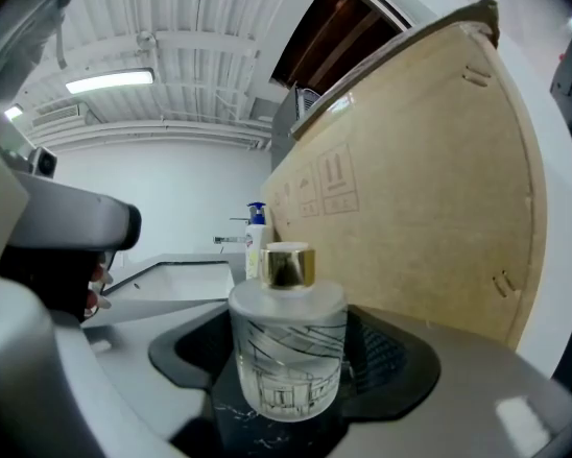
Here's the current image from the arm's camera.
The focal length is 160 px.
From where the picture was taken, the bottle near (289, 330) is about 5.7 cm away.
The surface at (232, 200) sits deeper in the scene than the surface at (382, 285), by 239.5 cm.
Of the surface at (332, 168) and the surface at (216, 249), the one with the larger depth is the surface at (216, 249).
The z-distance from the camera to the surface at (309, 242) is 23.3 cm.
